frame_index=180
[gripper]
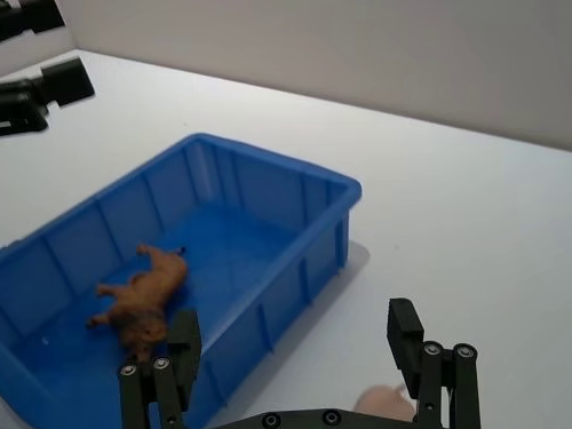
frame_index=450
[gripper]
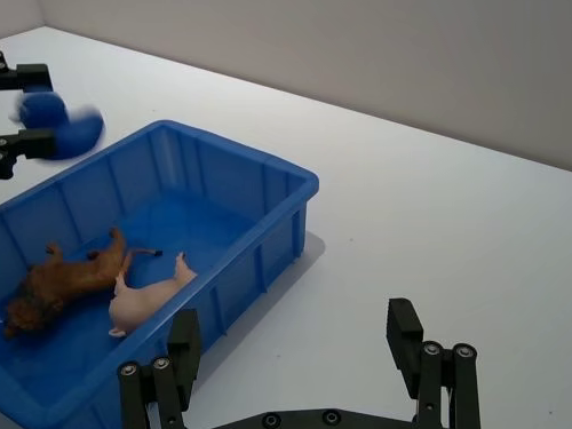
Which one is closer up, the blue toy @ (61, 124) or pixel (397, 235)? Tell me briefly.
The blue toy @ (61, 124) sits closer.
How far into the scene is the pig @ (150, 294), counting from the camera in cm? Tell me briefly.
The pig @ (150, 294) sits about 31.4 centimeters away.
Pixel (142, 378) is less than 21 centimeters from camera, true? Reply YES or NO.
YES
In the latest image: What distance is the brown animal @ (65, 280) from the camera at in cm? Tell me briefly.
Around 32.7 centimeters.
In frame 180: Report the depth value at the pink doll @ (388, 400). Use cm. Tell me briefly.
22.8 centimeters.
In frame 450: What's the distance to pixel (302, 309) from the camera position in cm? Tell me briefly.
Roughly 33.4 centimeters from the viewpoint.
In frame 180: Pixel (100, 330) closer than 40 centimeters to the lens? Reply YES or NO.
YES
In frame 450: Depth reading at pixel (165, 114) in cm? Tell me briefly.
It's 56.7 centimeters away.
